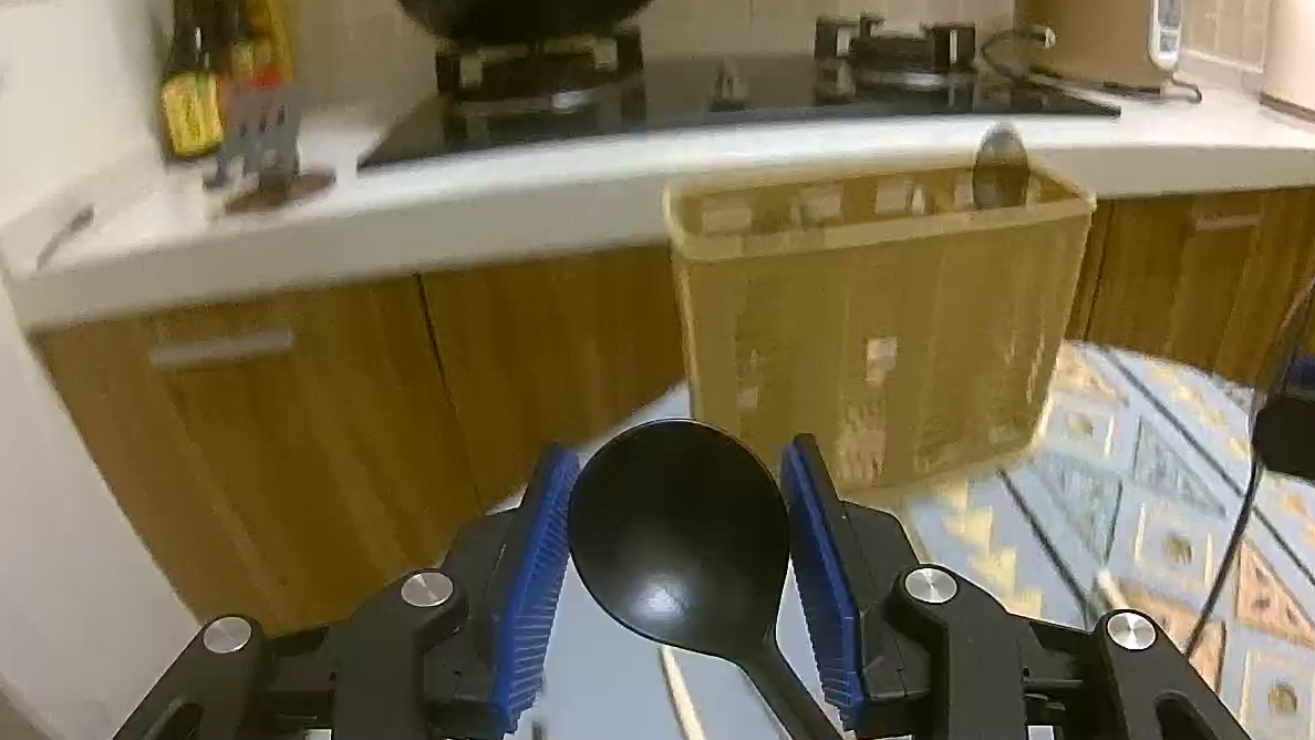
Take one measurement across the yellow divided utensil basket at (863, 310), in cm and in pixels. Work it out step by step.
True span ≈ 15.0 cm
Opposite edges: (877, 169), (893, 486)
Apparent span = √((893 − 877)² + (486 − 169)²) = 317 px
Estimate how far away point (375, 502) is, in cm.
52.3
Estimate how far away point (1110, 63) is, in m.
0.73
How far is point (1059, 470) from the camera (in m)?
0.31
